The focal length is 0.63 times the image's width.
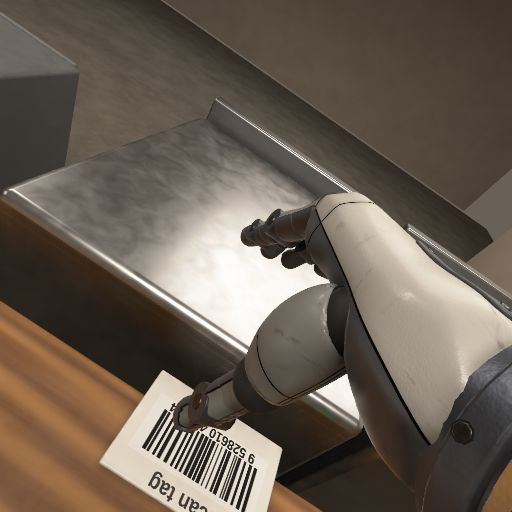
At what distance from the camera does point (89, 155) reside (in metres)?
2.057

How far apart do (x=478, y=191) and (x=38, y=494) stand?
7.432m

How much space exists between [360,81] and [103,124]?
16.610 feet

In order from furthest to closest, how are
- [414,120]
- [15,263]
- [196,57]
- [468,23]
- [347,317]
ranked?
1. [414,120]
2. [468,23]
3. [196,57]
4. [15,263]
5. [347,317]

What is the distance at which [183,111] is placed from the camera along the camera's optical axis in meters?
3.197

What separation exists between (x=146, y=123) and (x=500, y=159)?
6091mm

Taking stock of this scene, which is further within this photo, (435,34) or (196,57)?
(435,34)

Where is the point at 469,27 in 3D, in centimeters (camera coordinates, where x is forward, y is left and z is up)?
(507.7, -328.2, 351.2)

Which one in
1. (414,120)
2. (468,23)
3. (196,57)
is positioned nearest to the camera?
(196,57)

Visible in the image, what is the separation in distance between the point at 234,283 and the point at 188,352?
14.1 centimetres

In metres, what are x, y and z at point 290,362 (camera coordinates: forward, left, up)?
(0.102, -0.011, -0.033)

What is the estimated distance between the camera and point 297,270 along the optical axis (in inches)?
28.38

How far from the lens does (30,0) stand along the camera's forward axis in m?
3.225

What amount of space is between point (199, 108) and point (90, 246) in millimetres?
3331

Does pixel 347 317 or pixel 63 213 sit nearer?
pixel 347 317

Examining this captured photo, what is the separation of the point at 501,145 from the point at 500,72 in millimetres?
1164

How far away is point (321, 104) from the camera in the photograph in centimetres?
625.0

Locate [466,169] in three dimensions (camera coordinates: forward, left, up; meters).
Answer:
(6.049, -3.855, 1.584)

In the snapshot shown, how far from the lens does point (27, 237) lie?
0.520 meters

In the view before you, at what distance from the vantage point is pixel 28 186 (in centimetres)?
51.9

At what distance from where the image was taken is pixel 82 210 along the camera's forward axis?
539 millimetres

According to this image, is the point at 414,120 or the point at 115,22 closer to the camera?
the point at 115,22

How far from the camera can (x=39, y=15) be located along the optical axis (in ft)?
10.143
